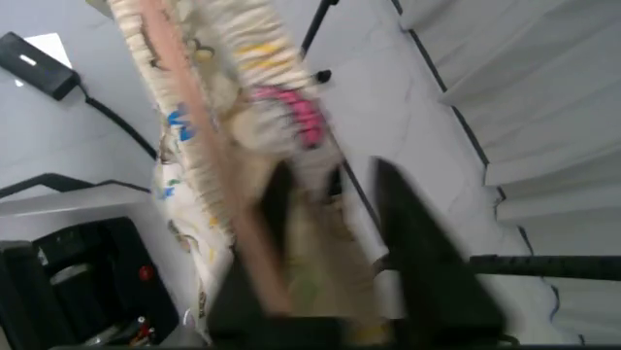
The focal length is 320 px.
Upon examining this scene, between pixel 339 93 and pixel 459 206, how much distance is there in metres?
0.663

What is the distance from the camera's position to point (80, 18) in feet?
3.299

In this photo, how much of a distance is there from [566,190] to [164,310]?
128.5 centimetres

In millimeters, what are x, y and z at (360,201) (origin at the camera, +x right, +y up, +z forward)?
(192, -93, 1145)

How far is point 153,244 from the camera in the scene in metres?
0.699

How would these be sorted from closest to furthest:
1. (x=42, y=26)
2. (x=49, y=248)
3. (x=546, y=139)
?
(x=49, y=248)
(x=42, y=26)
(x=546, y=139)

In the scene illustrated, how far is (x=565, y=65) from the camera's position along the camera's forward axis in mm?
975

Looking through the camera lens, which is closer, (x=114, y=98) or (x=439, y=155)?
(x=114, y=98)

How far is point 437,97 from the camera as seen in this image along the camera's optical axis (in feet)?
4.497

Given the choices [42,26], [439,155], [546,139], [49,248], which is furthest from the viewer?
[439,155]

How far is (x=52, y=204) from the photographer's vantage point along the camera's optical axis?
666 millimetres

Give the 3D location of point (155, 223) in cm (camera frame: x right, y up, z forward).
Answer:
(-34.0, -10.6, 70.8)

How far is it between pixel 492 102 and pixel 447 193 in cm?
39.9

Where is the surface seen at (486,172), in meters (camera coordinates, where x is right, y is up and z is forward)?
(0.759, 0.014, 1.329)

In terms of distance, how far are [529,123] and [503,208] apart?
351 millimetres

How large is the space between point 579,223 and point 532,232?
0.654 ft

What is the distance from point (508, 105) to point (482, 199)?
1.276 ft

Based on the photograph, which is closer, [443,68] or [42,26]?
[42,26]

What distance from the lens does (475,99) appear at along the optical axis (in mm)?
1282

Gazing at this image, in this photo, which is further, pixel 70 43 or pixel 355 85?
pixel 355 85

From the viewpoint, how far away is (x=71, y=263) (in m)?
0.629

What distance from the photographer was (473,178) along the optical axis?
1.326m

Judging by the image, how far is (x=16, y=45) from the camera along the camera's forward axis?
2.907 ft
